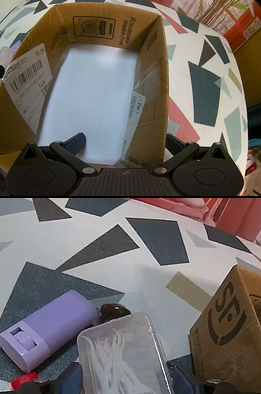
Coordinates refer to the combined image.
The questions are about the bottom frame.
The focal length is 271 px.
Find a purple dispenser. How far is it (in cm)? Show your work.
Position in the image: (48, 335)
Edges: (36, 310), (63, 346)
Span in the image = √((63 - 36)² + (346 - 310)²) = 45 px
Physical span ≈ 3.7 cm
Distance from the camera = focal length · physical span / span in the image = 271 · 3.7 / 45 = 22.3 cm
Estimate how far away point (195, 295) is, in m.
0.33
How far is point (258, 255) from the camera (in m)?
0.49
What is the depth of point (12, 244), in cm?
29.6
